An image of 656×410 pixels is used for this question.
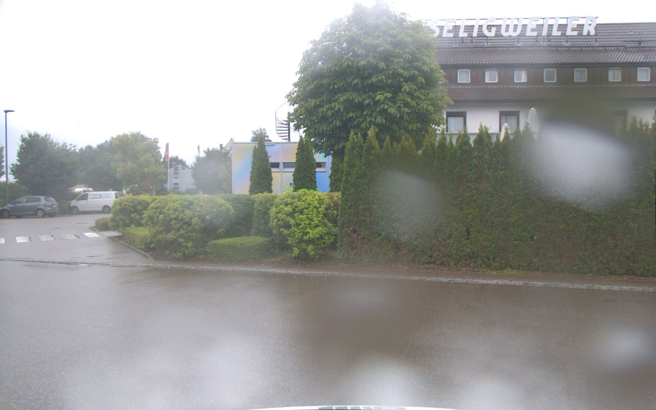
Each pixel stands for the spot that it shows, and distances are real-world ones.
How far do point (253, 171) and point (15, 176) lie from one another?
33.6 metres

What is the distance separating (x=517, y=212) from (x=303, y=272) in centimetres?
472

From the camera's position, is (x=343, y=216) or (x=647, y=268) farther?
(x=343, y=216)

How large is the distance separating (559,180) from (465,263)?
2.56 metres

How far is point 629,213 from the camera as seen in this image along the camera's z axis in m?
10.9

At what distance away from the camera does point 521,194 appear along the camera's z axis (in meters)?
11.6

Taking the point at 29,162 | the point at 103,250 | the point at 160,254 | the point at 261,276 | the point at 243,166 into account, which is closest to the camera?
the point at 261,276

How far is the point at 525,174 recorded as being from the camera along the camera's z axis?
11.6 meters

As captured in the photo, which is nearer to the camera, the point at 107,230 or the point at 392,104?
the point at 392,104

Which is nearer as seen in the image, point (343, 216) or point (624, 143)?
point (624, 143)

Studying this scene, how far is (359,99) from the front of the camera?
16.5m

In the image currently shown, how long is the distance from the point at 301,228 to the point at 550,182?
5.65 metres

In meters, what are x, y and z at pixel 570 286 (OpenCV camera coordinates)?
(4.30, 1.47, 9.98)

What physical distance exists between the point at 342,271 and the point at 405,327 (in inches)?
74.3

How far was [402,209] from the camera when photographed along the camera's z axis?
1262cm

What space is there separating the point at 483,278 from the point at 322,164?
19.8 meters

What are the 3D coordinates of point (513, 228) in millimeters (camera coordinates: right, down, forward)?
(3818, 547, 11698)

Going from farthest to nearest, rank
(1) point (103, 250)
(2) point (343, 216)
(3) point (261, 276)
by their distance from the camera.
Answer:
(1) point (103, 250), (3) point (261, 276), (2) point (343, 216)

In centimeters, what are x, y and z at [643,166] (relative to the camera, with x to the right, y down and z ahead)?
(610, -66, 1085)

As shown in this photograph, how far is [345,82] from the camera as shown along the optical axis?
1670cm

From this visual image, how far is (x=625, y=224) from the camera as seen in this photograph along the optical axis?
35.7ft

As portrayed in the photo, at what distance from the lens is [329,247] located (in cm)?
1510

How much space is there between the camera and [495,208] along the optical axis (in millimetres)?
11814
